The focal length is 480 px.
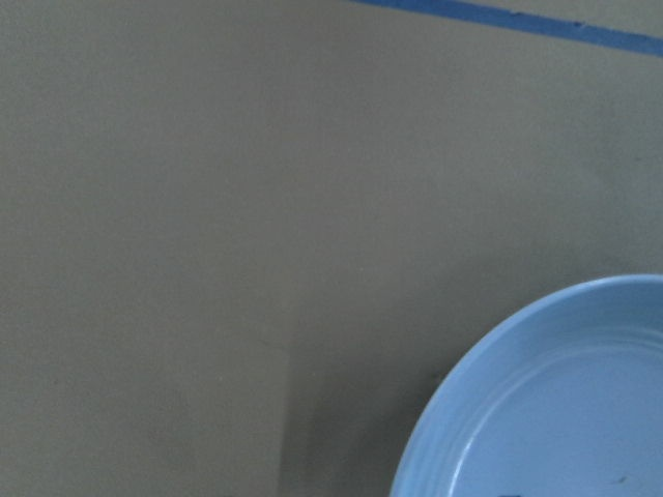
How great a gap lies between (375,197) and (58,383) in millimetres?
136

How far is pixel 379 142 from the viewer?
19.8cm

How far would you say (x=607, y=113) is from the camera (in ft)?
0.702

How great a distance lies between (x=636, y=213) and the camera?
0.207m

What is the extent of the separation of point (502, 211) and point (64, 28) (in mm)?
192

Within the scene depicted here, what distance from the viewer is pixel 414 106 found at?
0.203 metres

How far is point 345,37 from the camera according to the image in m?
0.204

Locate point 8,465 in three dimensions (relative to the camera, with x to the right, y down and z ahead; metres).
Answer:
(-0.110, 0.074, 0.163)

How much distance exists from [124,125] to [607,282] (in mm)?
188

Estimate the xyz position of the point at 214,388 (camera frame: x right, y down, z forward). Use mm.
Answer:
(-42, 50, 175)

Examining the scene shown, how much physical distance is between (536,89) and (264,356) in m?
0.163

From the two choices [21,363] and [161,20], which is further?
[161,20]

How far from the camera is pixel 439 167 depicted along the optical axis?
0.656ft

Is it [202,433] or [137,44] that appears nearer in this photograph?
[202,433]

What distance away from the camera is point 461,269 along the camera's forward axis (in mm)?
194

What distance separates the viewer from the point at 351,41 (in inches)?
8.04

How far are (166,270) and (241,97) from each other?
7.5cm

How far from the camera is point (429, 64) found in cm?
20.7

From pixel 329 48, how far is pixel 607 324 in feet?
0.510

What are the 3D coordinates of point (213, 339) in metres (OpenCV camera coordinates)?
(-0.043, 0.033, 0.178)
